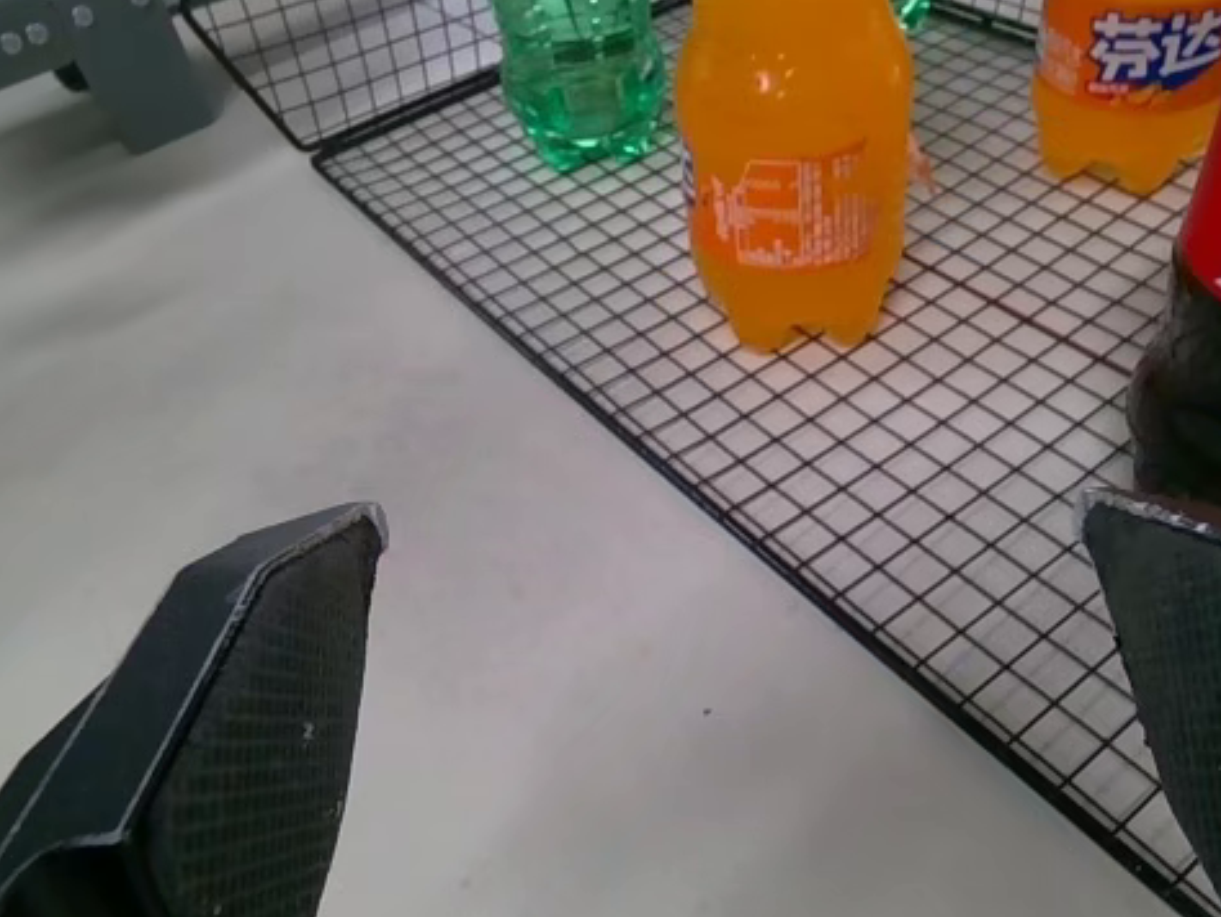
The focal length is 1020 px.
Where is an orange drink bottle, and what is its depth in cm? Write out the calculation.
Position in the image: (797, 70)
Endpoints: (678, 106), (910, 106)
Size in pixels = 910 - 678 = 232 px
Actual size ~ 5.9 cm
Depth = focal length * actual size / size in pixels = 1020 * 5.9 / 232 = 25.9 cm
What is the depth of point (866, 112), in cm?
24.8
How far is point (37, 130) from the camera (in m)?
0.451
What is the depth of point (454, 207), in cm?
37.3
